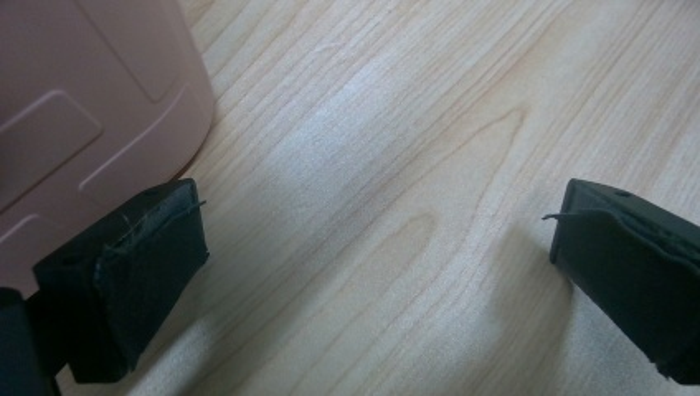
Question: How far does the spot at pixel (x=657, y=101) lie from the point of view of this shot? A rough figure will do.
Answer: about 0.12 m

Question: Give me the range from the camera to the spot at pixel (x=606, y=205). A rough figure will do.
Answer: about 0.07 m

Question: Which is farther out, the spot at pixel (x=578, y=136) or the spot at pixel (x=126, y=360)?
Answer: the spot at pixel (x=578, y=136)

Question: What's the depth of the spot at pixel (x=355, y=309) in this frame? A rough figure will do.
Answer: about 0.09 m

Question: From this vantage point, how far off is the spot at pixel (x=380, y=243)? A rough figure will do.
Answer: about 0.10 m

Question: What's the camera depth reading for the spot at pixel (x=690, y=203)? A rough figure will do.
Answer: about 0.10 m

